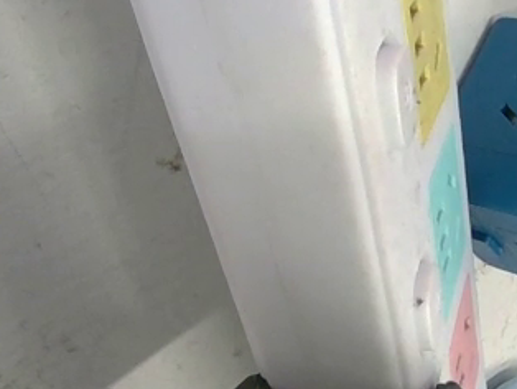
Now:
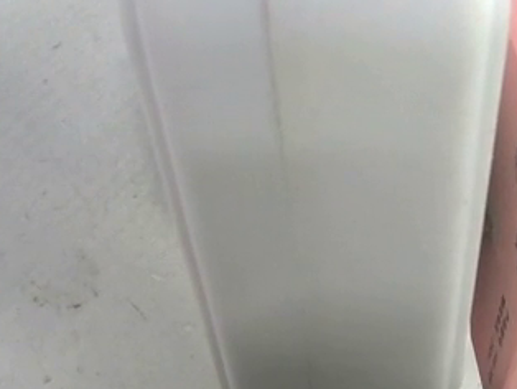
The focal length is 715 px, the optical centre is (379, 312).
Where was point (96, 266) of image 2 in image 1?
hidden
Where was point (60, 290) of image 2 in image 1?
hidden
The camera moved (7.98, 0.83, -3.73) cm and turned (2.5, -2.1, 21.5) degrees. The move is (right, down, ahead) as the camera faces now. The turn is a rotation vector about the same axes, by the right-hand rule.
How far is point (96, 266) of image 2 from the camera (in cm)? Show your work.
Same point in image 1: hidden, so can't triangulate
Estimated depth ≈ 22.8 cm
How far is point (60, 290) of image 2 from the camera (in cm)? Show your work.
Same point in image 1: hidden, so can't triangulate
Estimated depth ≈ 21.9 cm
